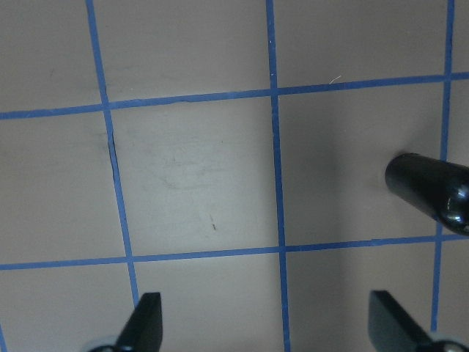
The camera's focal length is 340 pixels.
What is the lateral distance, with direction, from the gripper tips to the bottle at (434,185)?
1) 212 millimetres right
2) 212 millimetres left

1

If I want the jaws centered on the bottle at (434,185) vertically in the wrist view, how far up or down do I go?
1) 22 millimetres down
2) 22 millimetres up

2

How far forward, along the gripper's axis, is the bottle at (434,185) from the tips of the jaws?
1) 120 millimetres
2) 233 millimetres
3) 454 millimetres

2

